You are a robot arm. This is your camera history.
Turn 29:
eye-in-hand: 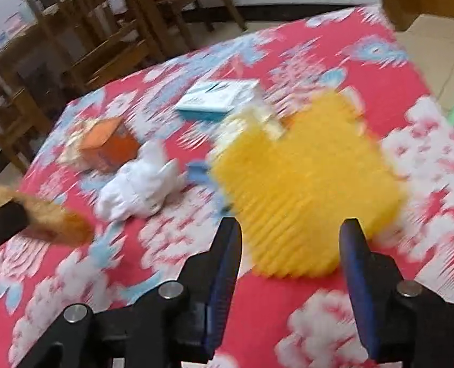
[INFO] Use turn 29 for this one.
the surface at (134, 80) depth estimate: 52.8 centimeters
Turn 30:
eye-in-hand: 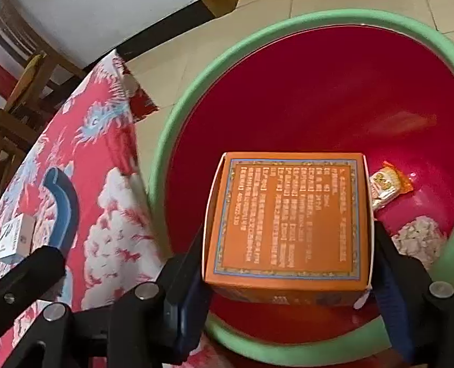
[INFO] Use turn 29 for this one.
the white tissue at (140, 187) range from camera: 26.9 centimeters
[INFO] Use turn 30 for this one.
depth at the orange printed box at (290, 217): 9.4 centimeters
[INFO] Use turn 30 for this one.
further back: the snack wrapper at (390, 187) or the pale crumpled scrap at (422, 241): The snack wrapper
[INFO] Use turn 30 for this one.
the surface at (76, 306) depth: 22.9 centimeters
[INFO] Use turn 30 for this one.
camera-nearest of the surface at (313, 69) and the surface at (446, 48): The surface at (446, 48)
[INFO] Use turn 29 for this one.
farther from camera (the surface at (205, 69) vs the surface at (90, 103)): The surface at (90, 103)
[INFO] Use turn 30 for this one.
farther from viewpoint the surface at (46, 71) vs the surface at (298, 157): The surface at (46, 71)
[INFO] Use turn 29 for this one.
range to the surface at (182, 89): 42.8 centimeters
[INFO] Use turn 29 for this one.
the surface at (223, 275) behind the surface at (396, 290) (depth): 2.4 centimeters
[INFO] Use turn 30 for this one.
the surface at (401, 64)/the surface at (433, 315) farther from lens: The surface at (401, 64)
